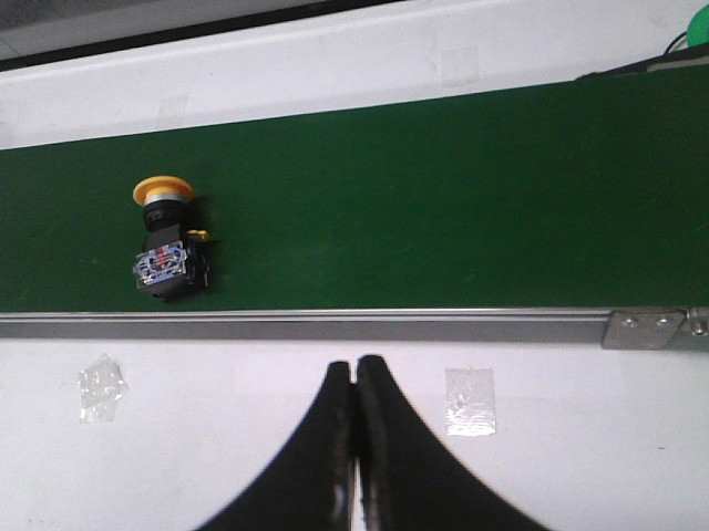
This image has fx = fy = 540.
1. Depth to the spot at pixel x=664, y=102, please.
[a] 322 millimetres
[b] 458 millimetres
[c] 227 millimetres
a
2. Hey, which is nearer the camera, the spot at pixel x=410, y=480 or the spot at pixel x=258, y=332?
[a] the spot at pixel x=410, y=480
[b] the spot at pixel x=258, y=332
a
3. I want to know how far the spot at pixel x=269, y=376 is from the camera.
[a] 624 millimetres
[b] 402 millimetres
b
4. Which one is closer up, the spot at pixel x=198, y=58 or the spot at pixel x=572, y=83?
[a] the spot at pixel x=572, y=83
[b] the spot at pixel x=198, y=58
a
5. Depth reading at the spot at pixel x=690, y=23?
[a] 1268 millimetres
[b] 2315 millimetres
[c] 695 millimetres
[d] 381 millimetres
d
